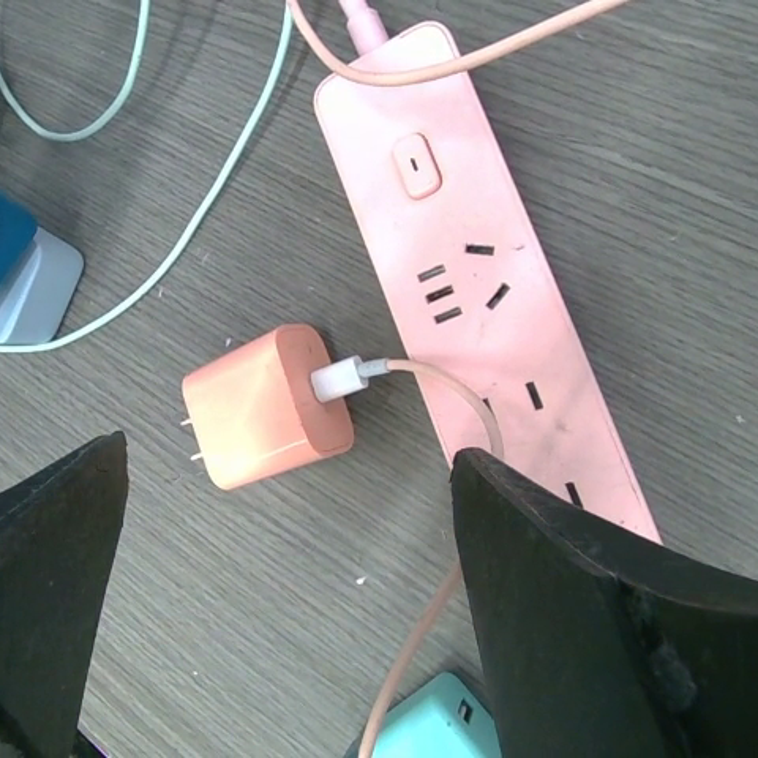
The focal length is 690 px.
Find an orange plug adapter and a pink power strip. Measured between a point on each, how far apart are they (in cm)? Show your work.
Orange plug adapter: pixel (266, 430), depth ~ 20.7 cm
Pink power strip: pixel (485, 324), depth ~ 18.5 cm
Offset in the image plane ~ 6.8 cm
Depth offset = 20.7 - 18.5 = 2.2 cm
Distance = sqrt(offset in the image plane**2 + depth offset**2) = sqrt(6.8**2 + 2.2**2) = 7.1 cm
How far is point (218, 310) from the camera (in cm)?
24.9
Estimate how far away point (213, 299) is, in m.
0.25
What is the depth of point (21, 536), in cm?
9.5
